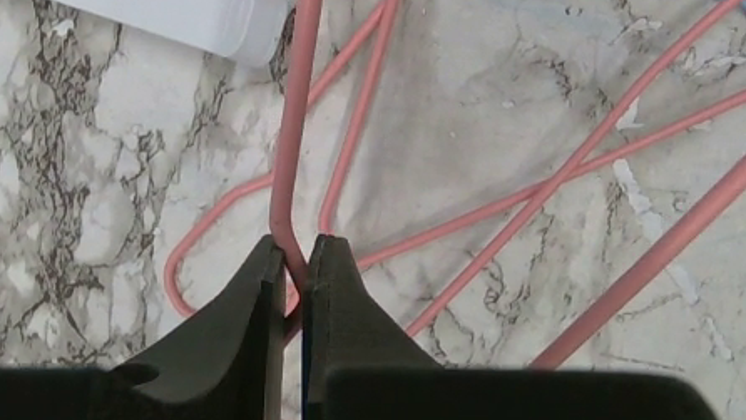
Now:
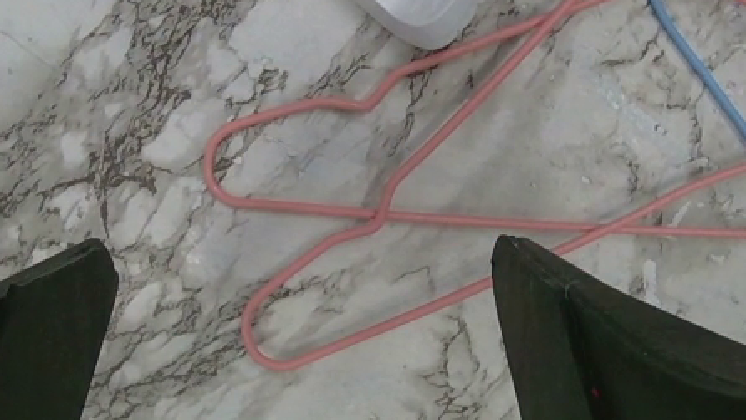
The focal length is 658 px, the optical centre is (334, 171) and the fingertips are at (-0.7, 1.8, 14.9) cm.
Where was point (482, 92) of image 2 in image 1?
[367, 82]
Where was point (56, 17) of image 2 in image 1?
out of view
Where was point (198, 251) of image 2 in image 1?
[164, 325]
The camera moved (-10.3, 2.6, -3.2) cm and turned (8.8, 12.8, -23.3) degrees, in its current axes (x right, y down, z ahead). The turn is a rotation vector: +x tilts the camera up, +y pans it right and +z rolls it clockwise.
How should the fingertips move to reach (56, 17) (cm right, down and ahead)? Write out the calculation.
Match in image 1: out of view, so can't triangulate
Estimated depth: about 27.5 cm
Right of the camera = (x - centre x) * depth / focal length = (56 - 334) * 27.5 / 658 = -11.6 cm
Down from the camera = (y - centre y) * depth / focal length = (17 - 171) * 27.5 / 658 = -6.4 cm
From the fingertips = (right, down, depth) - fingertips = (-11.6, -6.4, 27.5) - (-0.7, 1.8, 14.9) = (-10.9, -8.2, 12.6) cm
If I closed now, would that point be between the fingertips? no
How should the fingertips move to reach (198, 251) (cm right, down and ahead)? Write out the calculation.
Match in image 1: (164, 325)
Lens distortion: small
Without the rotation = (164, 325) rotated by (-8.8, -12.8, 23.3) degrees = (-92, 330)
Shift in x = -92 - 198 = -290 px
Pixels from centre = -92 - 334 = -426 px
Depth = (focal length * move right - pixels from centre * move ahead) / shift = (658 * (-10.3) - (-426) * (-3.2)) / (-290) = (-6777.4 - 1363.2) / (-290) = -8140.6 / (-290) = 28.1 cm
Right of the camera = (x - centre x) * depth / focal length = (198 - 334) * 28.1 / 658 = -5.8 cm
Down from the camera = (y - centre y) * depth / focal length = (251 - 171) * 28.1 / 658 = 3.4 cm
From the fingertips = (right, down, depth) - fingertips = (-5.8, 3.4, 28.1) - (-0.7, 1.8, 14.9) = (-5.1, 1.6, 13.2) cm
If I closed now, would that point be between the fingertips? no
